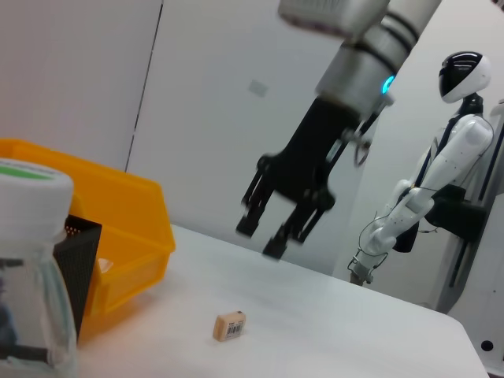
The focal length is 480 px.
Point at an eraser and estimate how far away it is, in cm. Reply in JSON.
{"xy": [229, 324], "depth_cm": 45.6}
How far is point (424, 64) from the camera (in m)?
2.351
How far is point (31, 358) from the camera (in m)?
0.148
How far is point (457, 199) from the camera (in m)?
1.910
